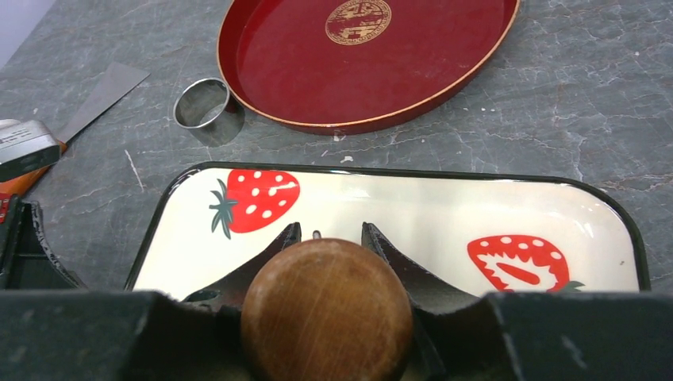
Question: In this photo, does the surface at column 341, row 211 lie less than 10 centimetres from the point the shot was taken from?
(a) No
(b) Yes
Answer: (a)

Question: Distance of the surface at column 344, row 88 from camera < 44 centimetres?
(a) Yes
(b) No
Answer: (a)

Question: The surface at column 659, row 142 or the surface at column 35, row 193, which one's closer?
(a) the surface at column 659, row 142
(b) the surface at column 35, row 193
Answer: (a)

